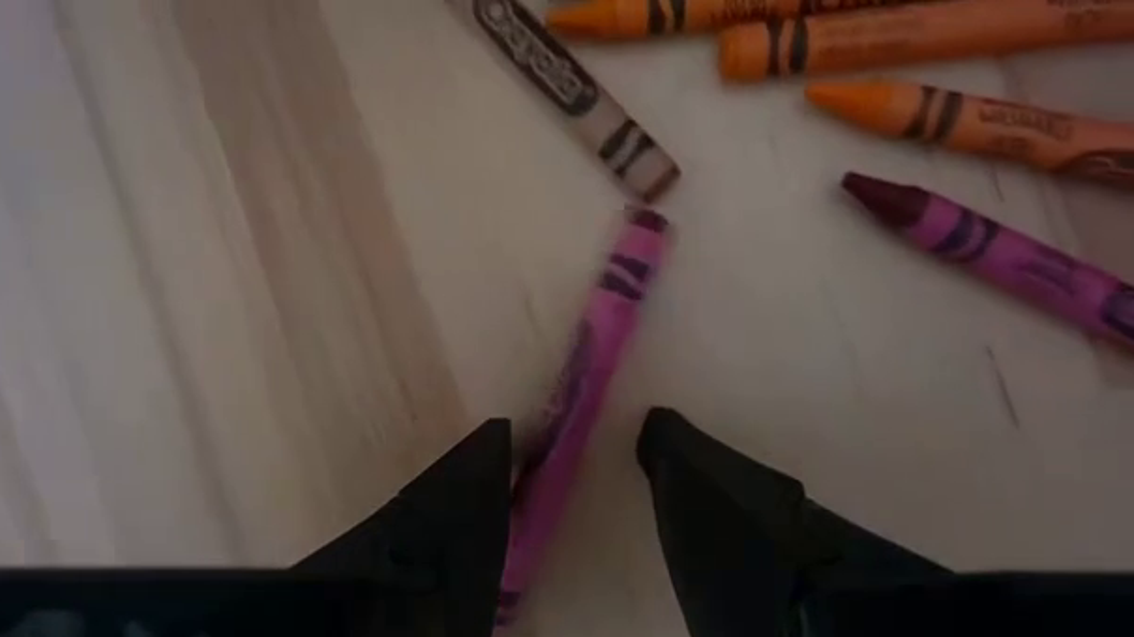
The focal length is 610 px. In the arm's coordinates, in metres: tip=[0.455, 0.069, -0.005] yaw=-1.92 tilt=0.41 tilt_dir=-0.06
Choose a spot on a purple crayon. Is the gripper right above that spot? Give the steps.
Purple crayon: pixel (544, 471)
Going straight down, the gripper lands at: (594, 448)
Error right in the picture: about -0.008 m
Error up in the picture: about -0.003 m
Picture right, in the arm's axes = (cos(yaw), sin(yaw)) = (cos(-1.92), sin(-1.92)) = (-0.342, -0.940)
Picture up, in the arm's axes = (-sin(yaw), cos(yaw)) = (0.940, -0.342)
Move = error right * picture right + error up * picture up = -0.008 * (-0.342, -0.940) + (-0.003) * (0.940, -0.342) = (0.000, 0.009) m
New position = tip + move = (0.455, 0.069) + (0.000, 0.009) = (0.455, 0.078) m
Distance to move = sqrt(0.000^2 + 0.009^2) = 0.009 m
Lined up (within 0.02 m)? 0.009 < 0.02, so yes
